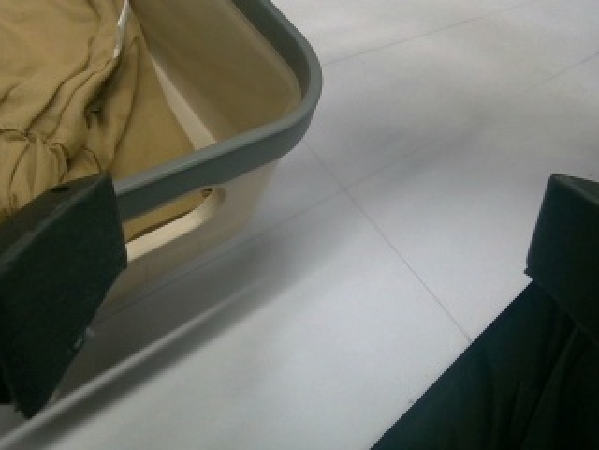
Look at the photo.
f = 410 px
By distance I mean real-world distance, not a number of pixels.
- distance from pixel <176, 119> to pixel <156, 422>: 15.0 centimetres
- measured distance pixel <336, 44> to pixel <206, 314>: 23.3 centimetres
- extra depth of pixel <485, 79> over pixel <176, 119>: 12.2 centimetres
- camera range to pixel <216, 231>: 17.0 centimetres
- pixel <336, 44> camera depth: 31.2 centimetres
